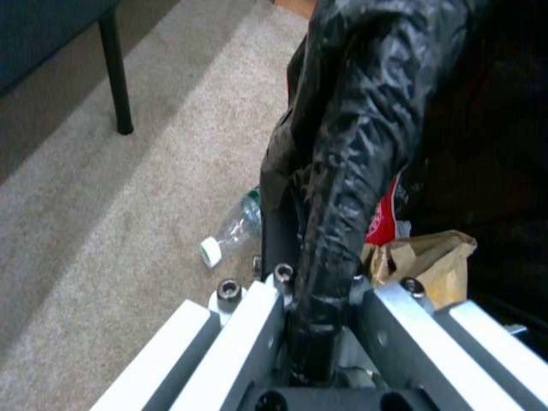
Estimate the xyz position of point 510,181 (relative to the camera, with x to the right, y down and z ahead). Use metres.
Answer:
(0.183, -0.013, 0.213)

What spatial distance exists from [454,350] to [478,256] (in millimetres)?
212

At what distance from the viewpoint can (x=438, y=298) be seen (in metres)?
0.219

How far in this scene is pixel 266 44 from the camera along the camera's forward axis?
76.4cm

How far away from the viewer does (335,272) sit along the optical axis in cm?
7.9

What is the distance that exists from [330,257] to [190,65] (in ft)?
2.143

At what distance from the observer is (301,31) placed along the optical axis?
2.785 ft

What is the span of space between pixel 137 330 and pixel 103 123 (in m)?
0.305

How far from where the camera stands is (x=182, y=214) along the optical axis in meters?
0.462

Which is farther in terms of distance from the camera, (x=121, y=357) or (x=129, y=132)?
(x=129, y=132)

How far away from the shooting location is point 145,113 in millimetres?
544

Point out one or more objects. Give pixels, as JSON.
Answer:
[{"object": "clear plastic bottle", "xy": [232, 228]}]

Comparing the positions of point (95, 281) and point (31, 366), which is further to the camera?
point (95, 281)

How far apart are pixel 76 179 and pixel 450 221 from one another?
518mm

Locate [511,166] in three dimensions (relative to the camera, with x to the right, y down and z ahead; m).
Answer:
(0.182, -0.022, 0.212)

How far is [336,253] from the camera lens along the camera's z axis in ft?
0.259

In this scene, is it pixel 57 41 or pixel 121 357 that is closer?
pixel 57 41

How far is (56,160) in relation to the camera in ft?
1.470
